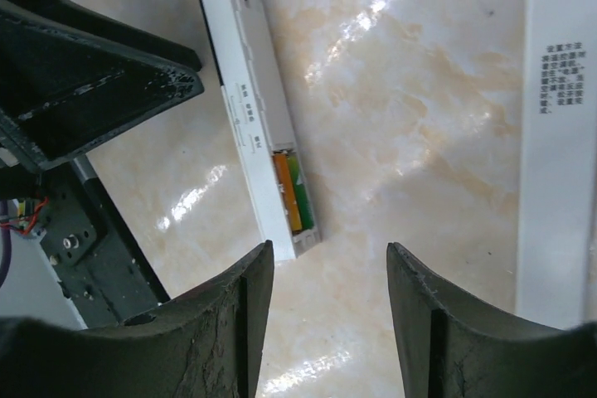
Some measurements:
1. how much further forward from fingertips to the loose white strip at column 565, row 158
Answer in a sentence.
The loose white strip at column 565, row 158 lies ahead of the gripper tips, along the gripper axis, by 1.3 in.
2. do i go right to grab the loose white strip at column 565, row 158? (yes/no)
Yes.
